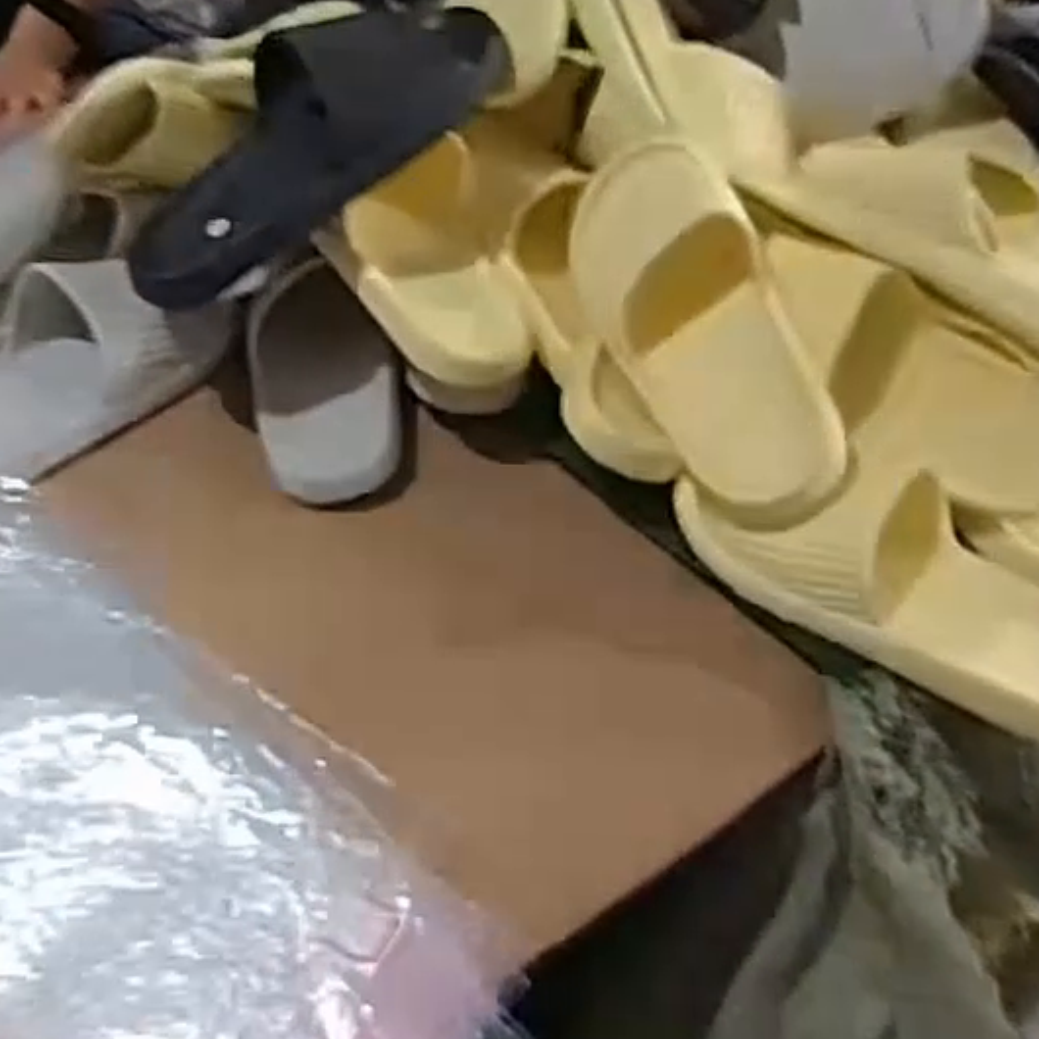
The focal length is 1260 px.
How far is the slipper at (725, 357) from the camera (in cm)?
73.4
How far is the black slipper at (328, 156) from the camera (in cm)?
78.5
